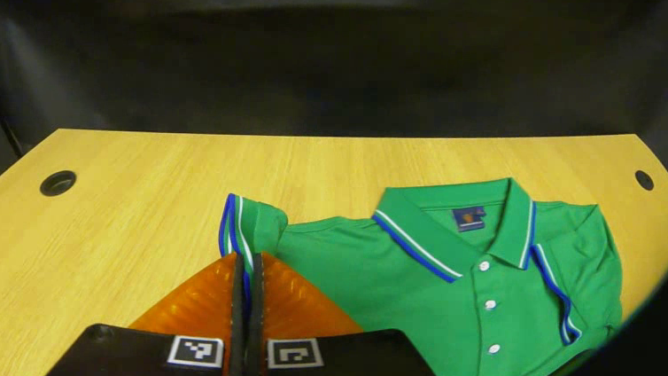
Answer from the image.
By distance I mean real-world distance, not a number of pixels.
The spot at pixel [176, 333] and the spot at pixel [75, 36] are 45.1 centimetres apart.
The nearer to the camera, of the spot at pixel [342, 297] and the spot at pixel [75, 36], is the spot at pixel [342, 297].
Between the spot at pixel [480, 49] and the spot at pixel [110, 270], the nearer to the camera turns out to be the spot at pixel [110, 270].
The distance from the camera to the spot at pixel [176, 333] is 6.6 centimetres.
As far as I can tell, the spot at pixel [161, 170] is 28.9 centimetres from the camera.
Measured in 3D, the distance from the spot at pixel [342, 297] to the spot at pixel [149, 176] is 25.9 centimetres.
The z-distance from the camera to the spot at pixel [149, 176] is 27.8 centimetres.
